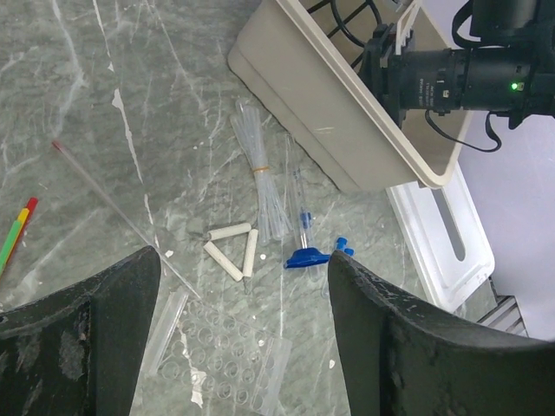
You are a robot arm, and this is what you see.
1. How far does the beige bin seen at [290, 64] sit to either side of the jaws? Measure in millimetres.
right by 37
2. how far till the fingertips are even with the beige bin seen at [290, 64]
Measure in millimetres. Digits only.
287
